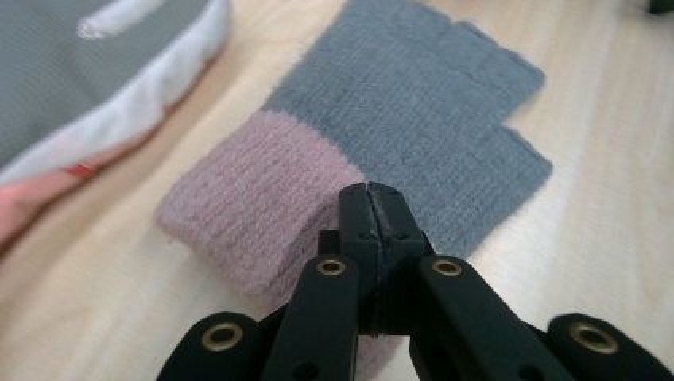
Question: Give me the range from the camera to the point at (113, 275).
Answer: I'd say 11.4 centimeters.

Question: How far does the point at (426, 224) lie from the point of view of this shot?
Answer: Maybe 10.9 centimeters.

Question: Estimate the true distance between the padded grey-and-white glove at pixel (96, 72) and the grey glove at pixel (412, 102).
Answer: I get 11.2 centimeters.

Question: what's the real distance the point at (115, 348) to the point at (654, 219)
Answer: Approximately 20.2 centimeters.

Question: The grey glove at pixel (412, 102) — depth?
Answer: The depth is 13.6 centimeters.

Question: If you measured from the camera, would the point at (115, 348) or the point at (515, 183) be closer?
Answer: The closer one is the point at (115, 348).

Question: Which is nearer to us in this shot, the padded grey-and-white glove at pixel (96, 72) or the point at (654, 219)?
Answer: The padded grey-and-white glove at pixel (96, 72).

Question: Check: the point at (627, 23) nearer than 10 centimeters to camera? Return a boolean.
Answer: false

